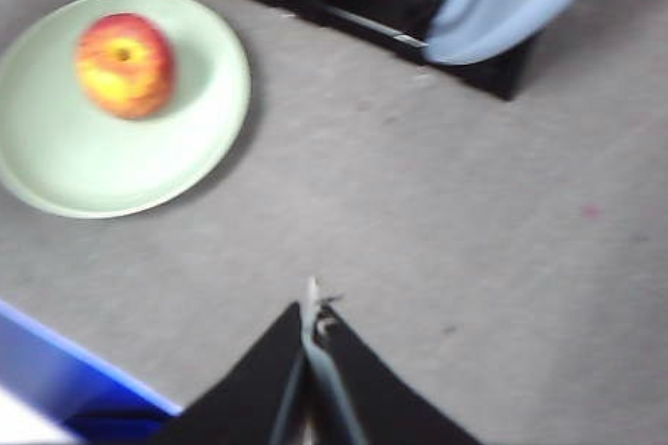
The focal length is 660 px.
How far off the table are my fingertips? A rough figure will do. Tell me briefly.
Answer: The tool tip's height over the table is 318 millimeters.
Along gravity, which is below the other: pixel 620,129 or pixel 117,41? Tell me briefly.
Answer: Of pixel 620,129 and pixel 117,41, pixel 620,129 is lower.
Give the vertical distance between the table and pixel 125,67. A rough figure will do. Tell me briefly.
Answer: Pixel 125,67 is 67 millimeters above the table.
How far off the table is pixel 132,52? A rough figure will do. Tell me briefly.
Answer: Pixel 132,52 is 67 millimeters above the table.
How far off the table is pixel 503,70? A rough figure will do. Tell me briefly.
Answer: Measured up from the table, pixel 503,70 is at 27 millimeters.
